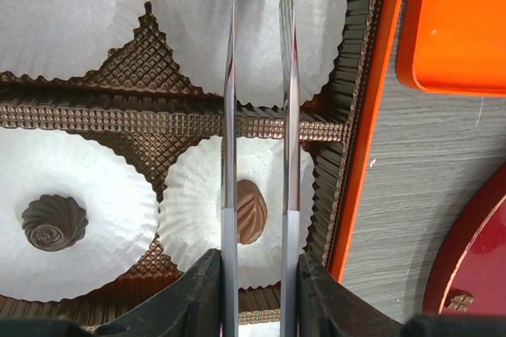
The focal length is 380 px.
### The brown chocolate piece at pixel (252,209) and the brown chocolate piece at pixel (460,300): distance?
It comes to 8.3 in.

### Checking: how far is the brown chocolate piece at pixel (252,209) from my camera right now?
Roughly 8.4 in from the viewpoint.

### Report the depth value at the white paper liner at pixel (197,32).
Approximately 6.5 in.

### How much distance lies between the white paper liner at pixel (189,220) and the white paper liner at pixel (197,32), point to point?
Estimated: 3.8 in.

